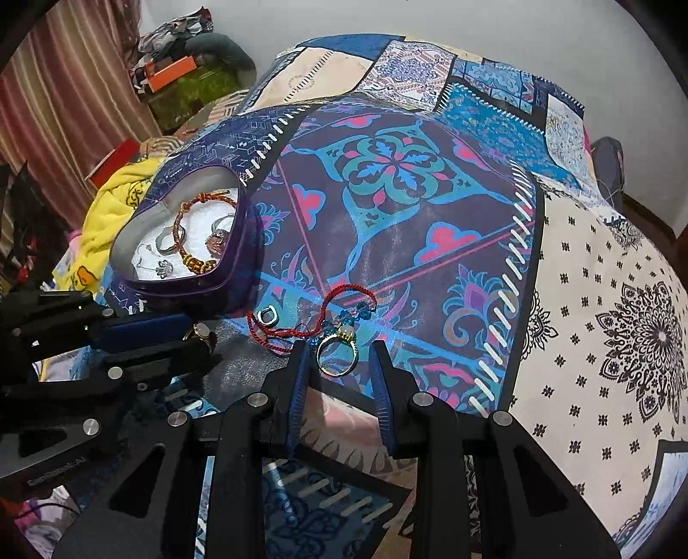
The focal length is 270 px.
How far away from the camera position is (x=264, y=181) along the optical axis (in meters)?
0.19

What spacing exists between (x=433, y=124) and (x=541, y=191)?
0.11 meters

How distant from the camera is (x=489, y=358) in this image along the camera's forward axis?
115 mm

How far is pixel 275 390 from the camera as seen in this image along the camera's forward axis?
84 millimetres

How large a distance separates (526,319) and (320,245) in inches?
4.98

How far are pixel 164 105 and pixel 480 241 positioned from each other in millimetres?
1791

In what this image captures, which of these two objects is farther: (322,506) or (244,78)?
(244,78)

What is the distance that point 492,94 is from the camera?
1.204 ft

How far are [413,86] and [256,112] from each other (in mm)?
338

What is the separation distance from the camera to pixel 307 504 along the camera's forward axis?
8.2 cm

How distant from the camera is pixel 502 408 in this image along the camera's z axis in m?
0.10

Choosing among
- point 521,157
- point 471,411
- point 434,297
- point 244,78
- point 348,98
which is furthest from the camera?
point 244,78

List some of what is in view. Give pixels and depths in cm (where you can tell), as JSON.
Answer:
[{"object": "small silver ring", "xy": [269, 317]}, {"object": "red cord bracelet", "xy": [321, 320]}, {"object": "purple heart-shaped tin", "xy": [232, 275], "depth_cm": 12.3}, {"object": "patchwork bedspread", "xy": [430, 215], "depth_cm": 14.3}]

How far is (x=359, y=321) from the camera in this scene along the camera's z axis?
0.13m

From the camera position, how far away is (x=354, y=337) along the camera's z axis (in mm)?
127

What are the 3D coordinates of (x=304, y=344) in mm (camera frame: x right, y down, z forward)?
(-14, 26, 114)

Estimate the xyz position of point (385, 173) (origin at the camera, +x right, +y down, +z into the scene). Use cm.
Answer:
(3.2, -7.1, 15.8)

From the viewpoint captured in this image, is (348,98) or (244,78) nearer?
(348,98)
